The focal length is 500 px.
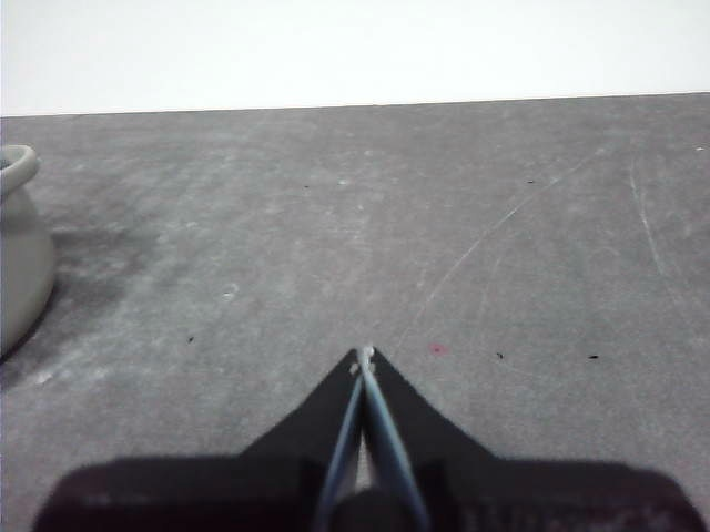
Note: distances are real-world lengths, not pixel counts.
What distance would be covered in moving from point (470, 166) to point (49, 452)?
0.432 meters

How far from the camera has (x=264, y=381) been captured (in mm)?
289

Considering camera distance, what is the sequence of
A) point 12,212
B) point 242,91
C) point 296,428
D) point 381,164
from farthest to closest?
point 242,91 → point 381,164 → point 12,212 → point 296,428

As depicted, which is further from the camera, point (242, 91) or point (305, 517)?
point (242, 91)

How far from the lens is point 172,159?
600 millimetres

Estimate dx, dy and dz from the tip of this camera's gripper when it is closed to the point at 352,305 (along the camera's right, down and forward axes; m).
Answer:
(-0.008, 0.002, 0.209)

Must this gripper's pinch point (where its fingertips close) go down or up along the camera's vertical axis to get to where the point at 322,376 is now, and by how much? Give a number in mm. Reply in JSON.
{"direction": "down", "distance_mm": 39}

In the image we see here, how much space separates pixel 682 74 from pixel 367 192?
0.503m

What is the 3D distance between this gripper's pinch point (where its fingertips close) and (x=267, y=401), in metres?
0.160

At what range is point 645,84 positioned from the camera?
0.691m

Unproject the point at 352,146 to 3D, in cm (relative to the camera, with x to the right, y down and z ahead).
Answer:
(-1.4, -14.1, 59.9)

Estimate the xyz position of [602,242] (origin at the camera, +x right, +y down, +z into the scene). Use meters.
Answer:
(0.184, -0.017, 0.387)

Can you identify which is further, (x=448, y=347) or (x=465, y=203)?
(x=465, y=203)

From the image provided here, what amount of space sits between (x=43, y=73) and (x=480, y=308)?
0.783 m

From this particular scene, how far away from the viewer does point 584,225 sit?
410mm

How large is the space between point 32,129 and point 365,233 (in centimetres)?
60.9

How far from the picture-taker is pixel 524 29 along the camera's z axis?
26.34 inches

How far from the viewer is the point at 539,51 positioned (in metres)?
0.682

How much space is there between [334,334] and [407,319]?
49mm

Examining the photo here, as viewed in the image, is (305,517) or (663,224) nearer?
(305,517)

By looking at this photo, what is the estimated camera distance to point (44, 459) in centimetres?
25.4

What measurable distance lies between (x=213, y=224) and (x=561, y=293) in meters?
0.300

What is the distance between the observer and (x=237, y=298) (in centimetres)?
35.7

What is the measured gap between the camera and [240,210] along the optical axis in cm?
47.6

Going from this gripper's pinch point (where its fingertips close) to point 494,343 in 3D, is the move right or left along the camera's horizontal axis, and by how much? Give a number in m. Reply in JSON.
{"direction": "right", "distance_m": 0.079}

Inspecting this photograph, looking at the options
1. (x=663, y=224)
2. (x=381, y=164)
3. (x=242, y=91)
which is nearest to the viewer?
(x=663, y=224)

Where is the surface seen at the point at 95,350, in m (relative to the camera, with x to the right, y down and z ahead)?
(-0.171, 0.055, 0.320)
